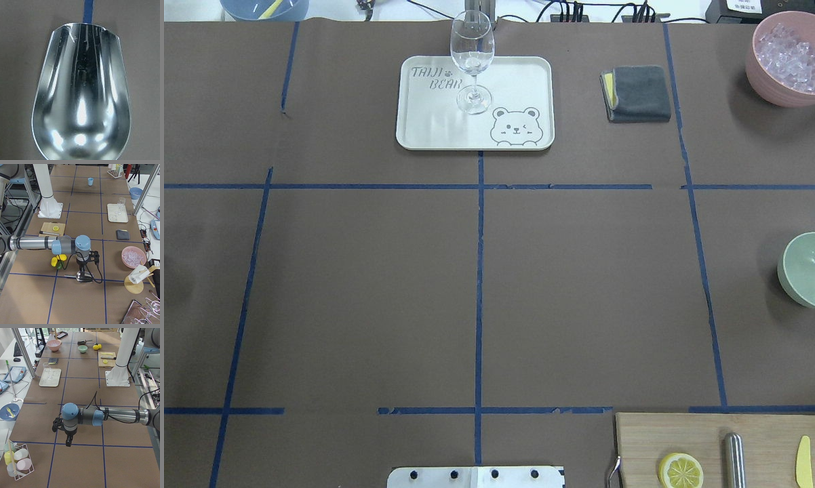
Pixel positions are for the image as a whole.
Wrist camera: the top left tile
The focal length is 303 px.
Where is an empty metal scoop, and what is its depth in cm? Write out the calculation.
Location: (82, 107)
Endpoints: (33, 111), (128, 111)
Size in the image = 128 - 33 = 95 px
Physical size ≈ 9.8 cm
Depth = focal length × physical size / size in the image = 303 × 9.8 / 95 = 31.3 cm
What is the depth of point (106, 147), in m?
0.30
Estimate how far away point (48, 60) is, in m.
0.31
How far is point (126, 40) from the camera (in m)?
0.34
